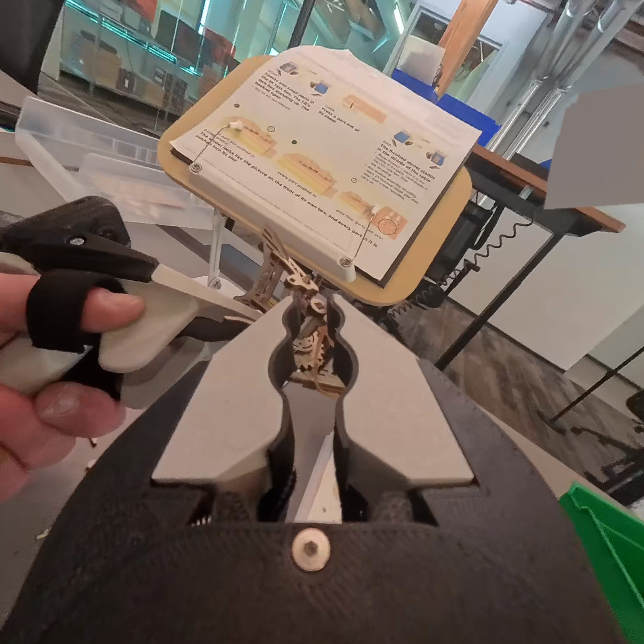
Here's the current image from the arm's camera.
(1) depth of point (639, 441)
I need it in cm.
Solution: Approximately 353.9cm.
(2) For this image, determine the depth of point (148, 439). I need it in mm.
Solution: Approximately 69mm.
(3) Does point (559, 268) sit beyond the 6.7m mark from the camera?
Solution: No.
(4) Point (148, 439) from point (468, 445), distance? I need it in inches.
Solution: Approximately 2.8in.
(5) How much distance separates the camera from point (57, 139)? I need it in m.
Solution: Approximately 0.568m.
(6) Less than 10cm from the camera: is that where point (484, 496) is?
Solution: Yes.
